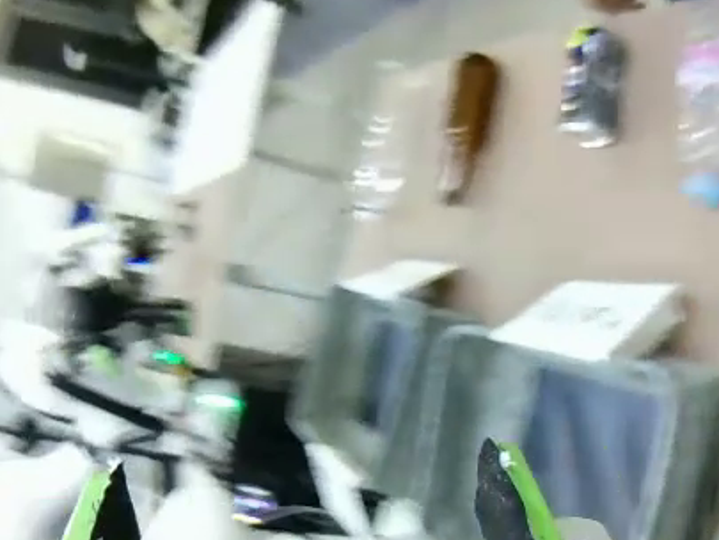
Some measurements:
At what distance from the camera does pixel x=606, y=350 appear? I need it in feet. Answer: About 1.5 feet.
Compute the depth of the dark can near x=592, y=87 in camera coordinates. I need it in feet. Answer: About 1.9 feet.
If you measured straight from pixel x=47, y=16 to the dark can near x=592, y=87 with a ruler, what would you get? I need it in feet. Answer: About 18.5 feet.
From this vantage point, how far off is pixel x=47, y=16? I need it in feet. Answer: About 16.2 feet.
